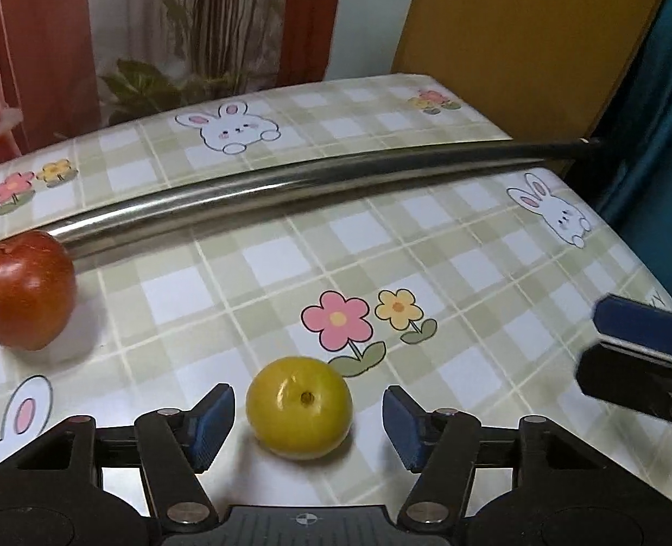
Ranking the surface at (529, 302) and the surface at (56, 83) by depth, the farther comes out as the surface at (56, 83).
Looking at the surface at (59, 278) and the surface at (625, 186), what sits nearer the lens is the surface at (59, 278).
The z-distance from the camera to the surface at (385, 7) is 87.6 cm.
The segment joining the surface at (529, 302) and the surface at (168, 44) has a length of 53.3 cm.
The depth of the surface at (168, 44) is 46.1 cm.
